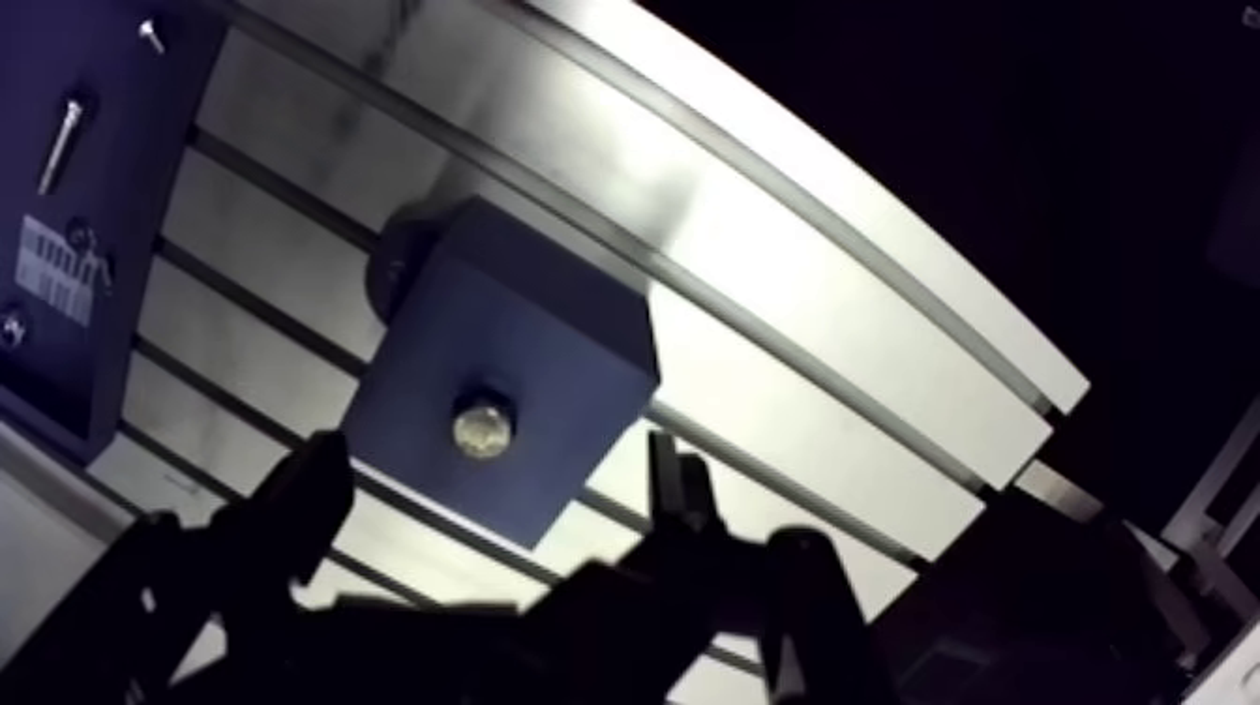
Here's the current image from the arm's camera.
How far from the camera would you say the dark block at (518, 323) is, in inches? 7.7
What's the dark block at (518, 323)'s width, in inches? 2.9
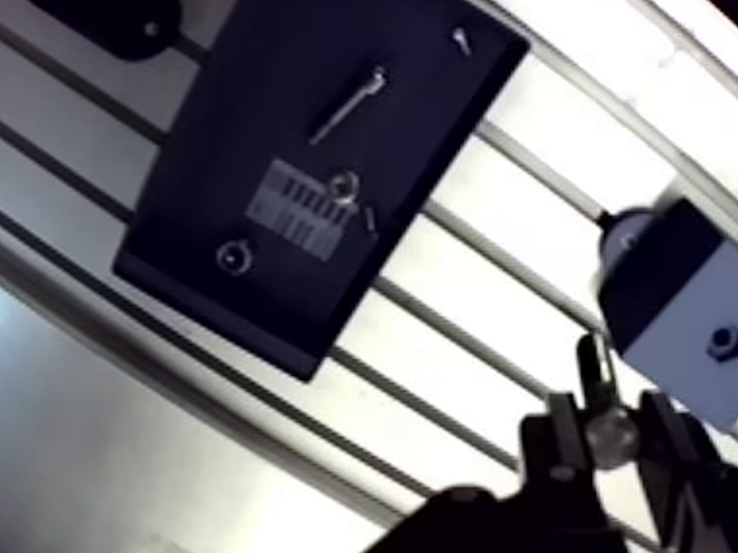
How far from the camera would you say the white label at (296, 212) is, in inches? 14.6
